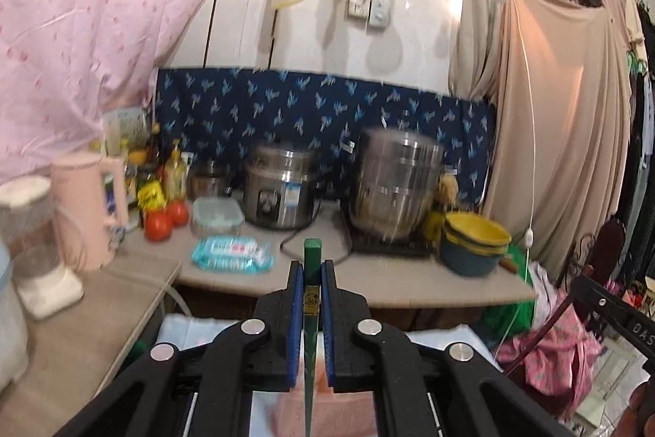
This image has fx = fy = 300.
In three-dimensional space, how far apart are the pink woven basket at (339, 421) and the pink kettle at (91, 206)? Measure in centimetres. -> approximately 59.9 cm
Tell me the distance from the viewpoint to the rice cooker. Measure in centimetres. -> approximately 88.9 cm
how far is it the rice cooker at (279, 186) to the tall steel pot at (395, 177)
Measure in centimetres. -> approximately 34.2 cm
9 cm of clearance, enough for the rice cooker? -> no
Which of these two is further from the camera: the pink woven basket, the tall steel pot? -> the tall steel pot
